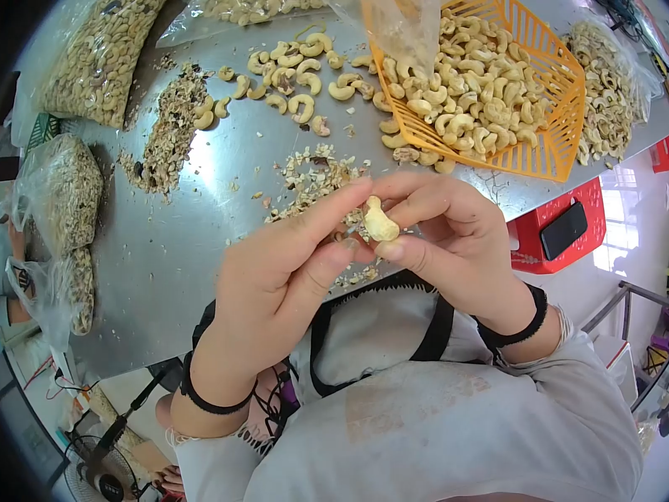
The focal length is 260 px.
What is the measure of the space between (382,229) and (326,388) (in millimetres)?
248

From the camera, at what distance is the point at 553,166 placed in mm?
164

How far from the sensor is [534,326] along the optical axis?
163 millimetres

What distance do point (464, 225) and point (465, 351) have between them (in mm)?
224

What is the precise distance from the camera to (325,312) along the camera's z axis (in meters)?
0.360

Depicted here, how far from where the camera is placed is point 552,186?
8.29 inches

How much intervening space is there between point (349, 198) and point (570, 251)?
2.058 feet

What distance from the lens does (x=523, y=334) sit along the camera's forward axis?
0.169 meters

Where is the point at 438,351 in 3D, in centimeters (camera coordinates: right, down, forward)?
(11.4, 11.3, 25.5)

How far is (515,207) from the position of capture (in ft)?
0.723

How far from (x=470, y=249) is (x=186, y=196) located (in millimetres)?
279

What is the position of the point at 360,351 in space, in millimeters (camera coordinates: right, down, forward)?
(28, 114, 277)

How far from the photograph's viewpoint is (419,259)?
0.131 meters

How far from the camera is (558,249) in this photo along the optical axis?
0.404 m

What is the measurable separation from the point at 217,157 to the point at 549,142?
1.155 feet

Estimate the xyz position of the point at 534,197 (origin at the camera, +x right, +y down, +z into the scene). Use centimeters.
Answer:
(21.8, -6.1, 21.6)

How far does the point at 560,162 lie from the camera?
0.161 m

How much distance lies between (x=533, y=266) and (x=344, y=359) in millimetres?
488
